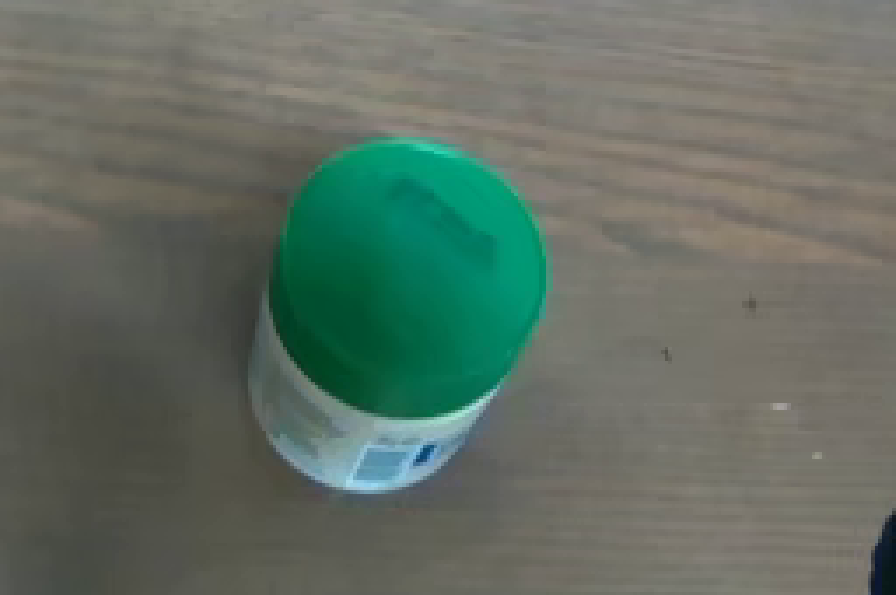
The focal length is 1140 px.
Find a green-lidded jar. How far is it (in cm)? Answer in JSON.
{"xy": [404, 299], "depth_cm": 26.6}
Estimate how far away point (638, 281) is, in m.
0.377
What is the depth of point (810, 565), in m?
0.330
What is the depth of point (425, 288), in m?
0.267
